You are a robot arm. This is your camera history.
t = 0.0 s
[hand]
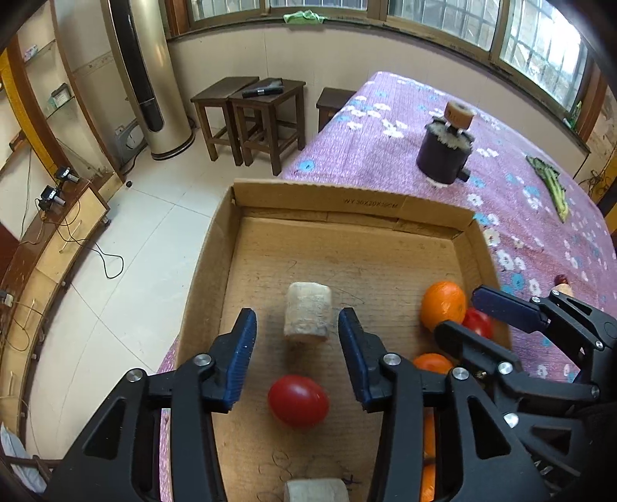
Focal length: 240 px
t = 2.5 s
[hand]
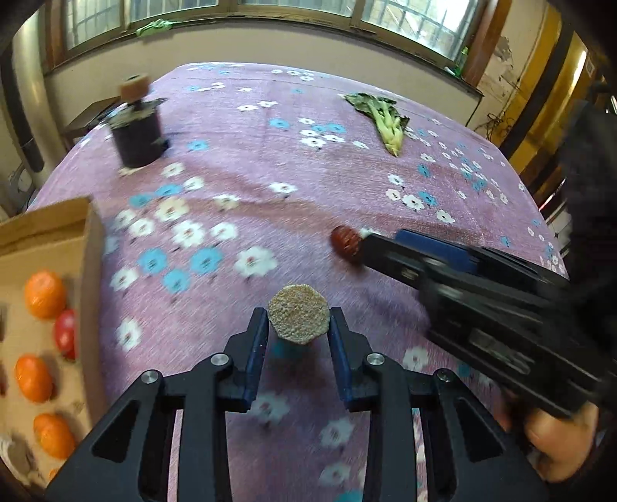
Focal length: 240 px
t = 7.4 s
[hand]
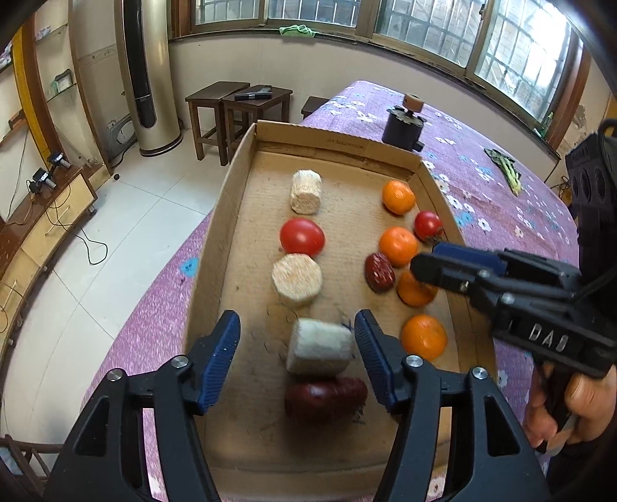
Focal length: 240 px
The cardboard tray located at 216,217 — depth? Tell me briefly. 6 inches, roughly.
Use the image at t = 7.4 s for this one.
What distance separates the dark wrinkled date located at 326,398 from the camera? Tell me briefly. Close to 4 inches.
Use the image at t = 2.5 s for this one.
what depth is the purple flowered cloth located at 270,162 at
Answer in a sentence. Its depth is about 9 inches.
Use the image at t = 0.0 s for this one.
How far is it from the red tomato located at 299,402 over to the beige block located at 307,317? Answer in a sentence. I'd say 2 inches.
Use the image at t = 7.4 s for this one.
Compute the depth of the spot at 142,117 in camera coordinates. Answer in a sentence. That's 48 inches.
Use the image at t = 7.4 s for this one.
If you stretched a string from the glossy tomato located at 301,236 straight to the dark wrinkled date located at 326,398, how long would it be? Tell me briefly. Approximately 4 inches.
